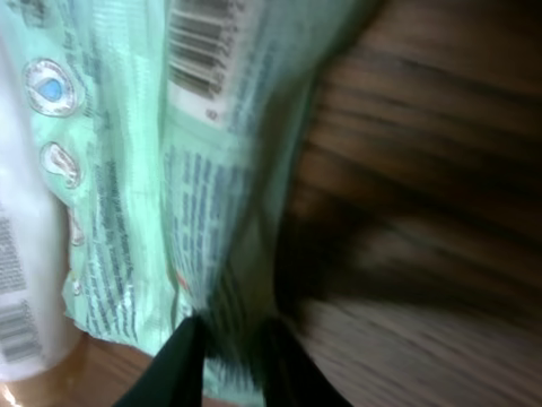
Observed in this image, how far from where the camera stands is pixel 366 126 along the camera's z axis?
7.7 centimetres

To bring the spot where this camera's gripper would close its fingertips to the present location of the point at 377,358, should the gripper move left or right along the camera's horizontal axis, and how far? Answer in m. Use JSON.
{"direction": "right", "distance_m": 0.039}

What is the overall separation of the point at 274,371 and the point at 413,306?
0.126ft

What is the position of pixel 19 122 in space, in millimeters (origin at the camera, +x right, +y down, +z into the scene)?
(-76, -24, 102)

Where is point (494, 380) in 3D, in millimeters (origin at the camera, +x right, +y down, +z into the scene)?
(52, 42, 92)

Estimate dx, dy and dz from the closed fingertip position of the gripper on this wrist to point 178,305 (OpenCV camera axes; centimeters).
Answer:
(-1.5, -0.6, 0.5)

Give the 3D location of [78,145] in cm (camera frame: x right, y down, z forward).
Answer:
(-5.1, -1.5, 9.1)

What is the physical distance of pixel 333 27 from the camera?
69 mm

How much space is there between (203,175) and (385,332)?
0.064 meters

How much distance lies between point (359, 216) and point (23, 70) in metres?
0.095

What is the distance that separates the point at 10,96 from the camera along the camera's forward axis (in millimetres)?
98

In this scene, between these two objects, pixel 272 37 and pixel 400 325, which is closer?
pixel 272 37

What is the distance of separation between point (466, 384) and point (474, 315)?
22mm

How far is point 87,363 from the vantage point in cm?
21.0

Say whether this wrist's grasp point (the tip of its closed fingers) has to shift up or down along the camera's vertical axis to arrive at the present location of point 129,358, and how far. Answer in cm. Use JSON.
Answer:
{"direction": "down", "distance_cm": 4.5}

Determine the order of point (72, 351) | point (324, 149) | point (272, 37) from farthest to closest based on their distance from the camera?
point (72, 351)
point (324, 149)
point (272, 37)

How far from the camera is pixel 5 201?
11.2 cm

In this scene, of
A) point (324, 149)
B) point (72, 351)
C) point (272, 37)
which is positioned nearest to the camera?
point (272, 37)

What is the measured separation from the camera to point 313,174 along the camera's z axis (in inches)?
3.46

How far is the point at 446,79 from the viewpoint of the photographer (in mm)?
68

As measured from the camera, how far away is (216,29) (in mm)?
62

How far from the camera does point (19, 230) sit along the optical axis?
0.118 metres

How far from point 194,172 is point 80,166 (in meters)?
0.040

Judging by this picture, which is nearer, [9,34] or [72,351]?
[9,34]

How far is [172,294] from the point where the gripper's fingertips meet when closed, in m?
0.020

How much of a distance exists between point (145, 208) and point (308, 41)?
0.183 feet

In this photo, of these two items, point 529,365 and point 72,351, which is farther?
point 72,351
